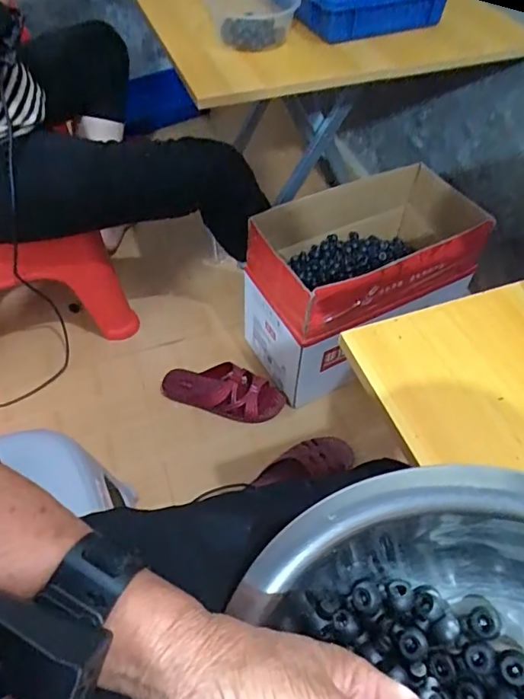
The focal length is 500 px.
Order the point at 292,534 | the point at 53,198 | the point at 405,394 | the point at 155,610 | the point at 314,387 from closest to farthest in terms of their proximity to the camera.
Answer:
the point at 155,610 → the point at 292,534 → the point at 405,394 → the point at 53,198 → the point at 314,387

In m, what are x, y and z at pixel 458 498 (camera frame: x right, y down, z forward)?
(0.102, 0.077, 0.257)

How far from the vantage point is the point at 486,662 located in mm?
286

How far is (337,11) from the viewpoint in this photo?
0.780m

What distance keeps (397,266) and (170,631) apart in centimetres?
65.0

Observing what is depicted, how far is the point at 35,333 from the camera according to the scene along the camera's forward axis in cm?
105.0

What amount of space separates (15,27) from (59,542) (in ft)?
2.247

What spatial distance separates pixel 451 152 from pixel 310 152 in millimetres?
340

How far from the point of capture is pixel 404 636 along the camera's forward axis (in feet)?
0.983

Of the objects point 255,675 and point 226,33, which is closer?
point 255,675

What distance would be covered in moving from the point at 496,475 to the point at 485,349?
0.197 m

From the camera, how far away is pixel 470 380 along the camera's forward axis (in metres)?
0.401

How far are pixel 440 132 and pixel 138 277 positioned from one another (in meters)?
0.783

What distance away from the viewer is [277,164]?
4.950 feet

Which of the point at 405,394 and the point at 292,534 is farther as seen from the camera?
the point at 405,394

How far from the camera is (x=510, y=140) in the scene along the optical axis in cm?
95.5

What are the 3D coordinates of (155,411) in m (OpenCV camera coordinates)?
(-0.204, 0.119, 0.953)

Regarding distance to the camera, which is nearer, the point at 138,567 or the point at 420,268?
the point at 138,567

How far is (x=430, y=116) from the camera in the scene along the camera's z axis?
45.36 inches

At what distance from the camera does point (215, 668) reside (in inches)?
9.41

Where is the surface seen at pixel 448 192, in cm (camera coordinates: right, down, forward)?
(35.4, -29.9, 94.6)

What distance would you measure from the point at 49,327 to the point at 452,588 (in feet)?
3.200

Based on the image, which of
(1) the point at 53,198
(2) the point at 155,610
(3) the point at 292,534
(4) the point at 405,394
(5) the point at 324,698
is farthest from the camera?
(1) the point at 53,198
